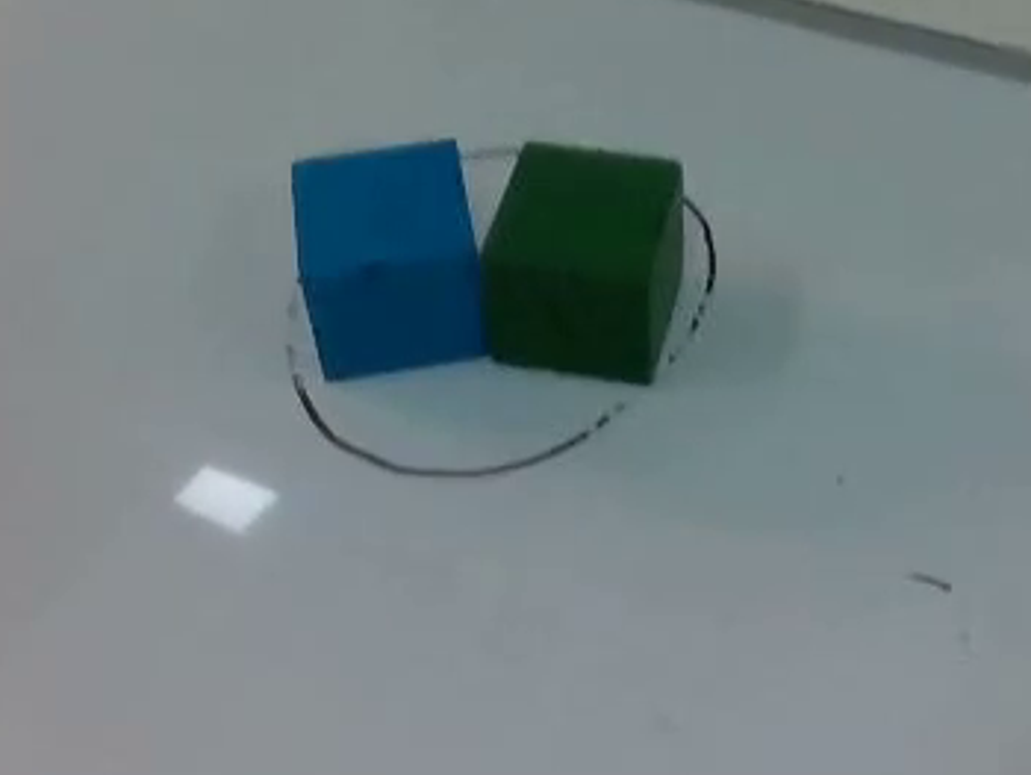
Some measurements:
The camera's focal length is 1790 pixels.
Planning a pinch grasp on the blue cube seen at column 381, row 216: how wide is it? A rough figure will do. 5 centimetres.
